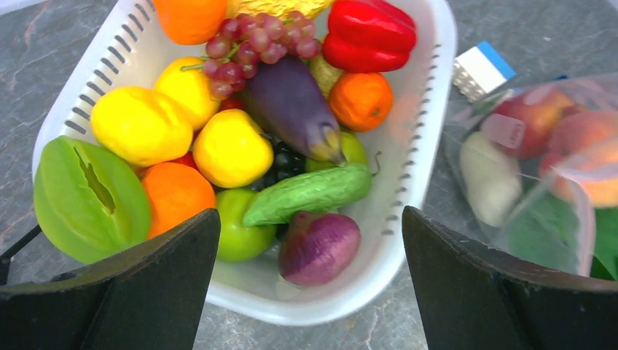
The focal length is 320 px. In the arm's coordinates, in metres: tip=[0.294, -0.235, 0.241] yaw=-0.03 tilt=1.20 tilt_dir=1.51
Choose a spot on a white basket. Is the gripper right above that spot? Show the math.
White basket: pixel (130, 54)
Going straight down, the gripper lands at: (302, 240)
Error right in the picture ≈ -0.153 m
Error up in the picture ≈ 0.159 m
Picture right, in the arm's axes = (cos(yaw), sin(yaw)) = (cos(-0.03), sin(-0.03)) = (1.000, -0.030)
Picture up, in the arm's axes = (-sin(yaw), cos(yaw)) = (0.030, 1.000)
Move = error right · picture right + error up · picture up = -0.153 · (1.000, -0.030) + 0.159 · (0.030, 1.000) = (-0.148, 0.164) m
New position = tip + move = (0.294, -0.235) + (-0.148, 0.164) = (0.146, -0.071) m
Distance to move = √((-0.148)² + 0.164²) = 0.221 m
Lined up (within 0.02 m)? 0.221 ≥ 0.02, so no
